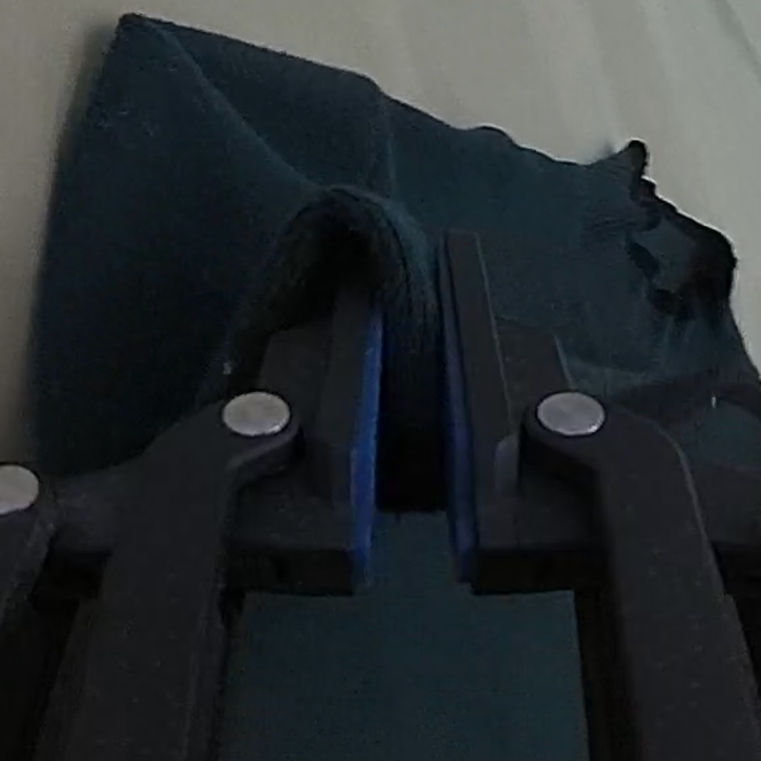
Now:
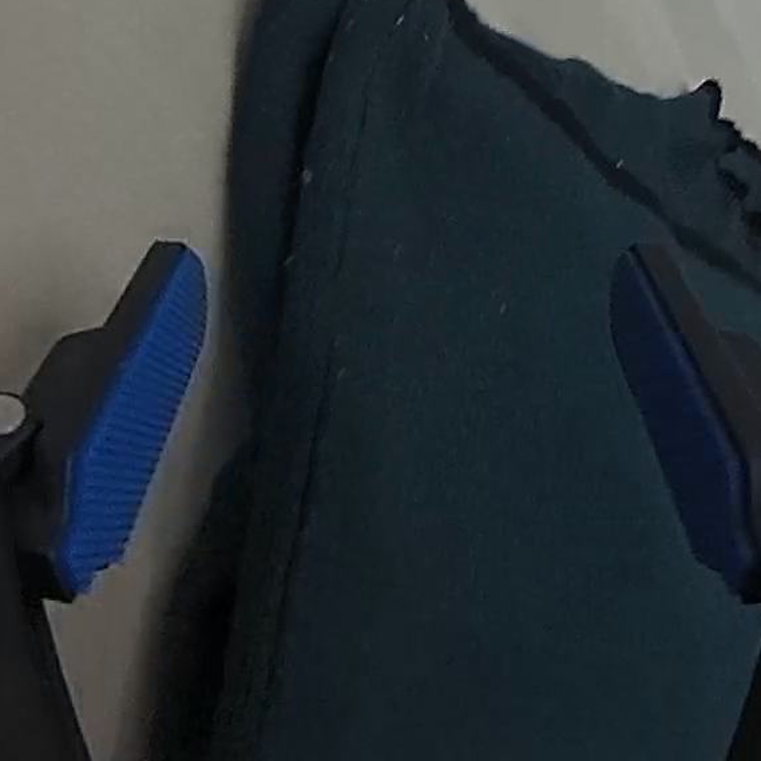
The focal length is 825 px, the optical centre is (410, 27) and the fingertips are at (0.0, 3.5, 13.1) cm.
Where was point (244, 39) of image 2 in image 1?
[72, 123]
